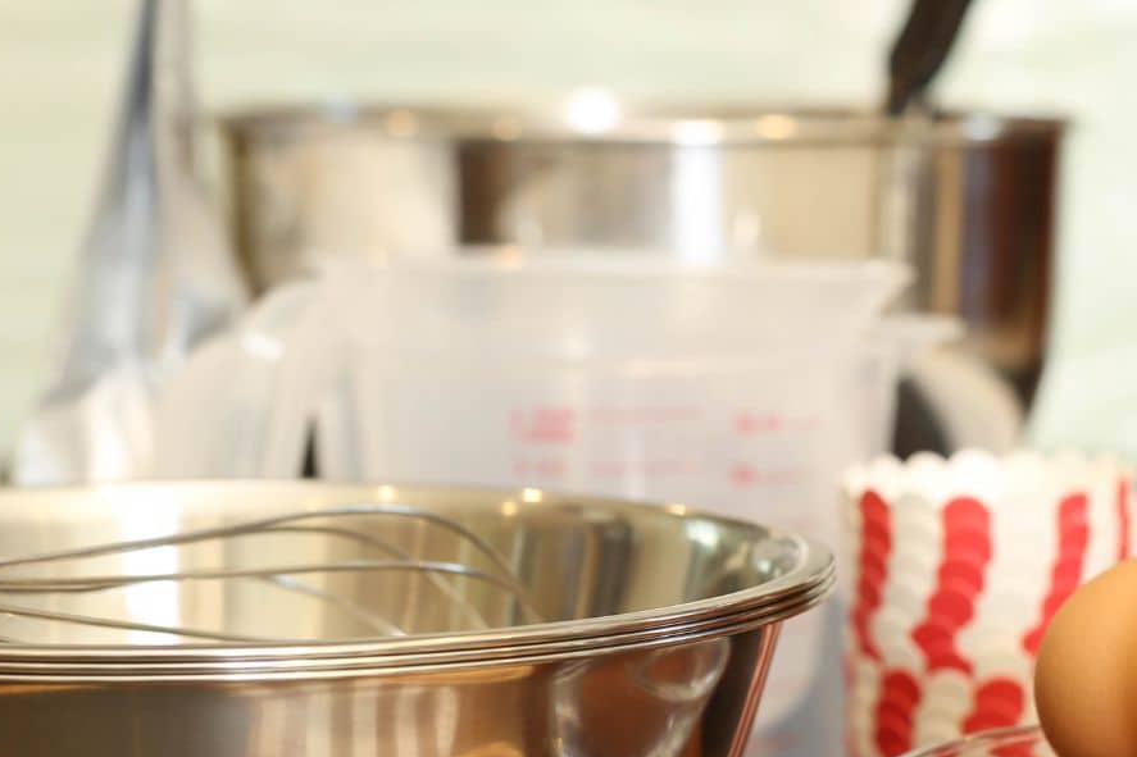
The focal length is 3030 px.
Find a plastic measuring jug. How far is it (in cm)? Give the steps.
Pixel: (592, 428)
Endpoints: (278, 292), (832, 545)
Size in the image = sqrt((832 - 278)**2 + (545 - 292)**2) = 609 px
True size ~ 13.7 cm
Depth = focal length * true size / size in the image = 3030 * 13.7 / 609 = 68.2 cm
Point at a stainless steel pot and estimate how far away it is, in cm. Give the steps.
Pixel: (669, 194)
Endpoints: (227, 163), (1051, 218)
Size in the image = sqrt((1051 - 227)**2 + (218 - 163)**2) = 826 px
True size ~ 21.3 cm
Depth = focal length * true size / size in the image = 3030 * 21.3 / 826 = 78.1 cm
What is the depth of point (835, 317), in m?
0.688
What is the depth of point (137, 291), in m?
0.778
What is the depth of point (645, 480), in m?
0.687
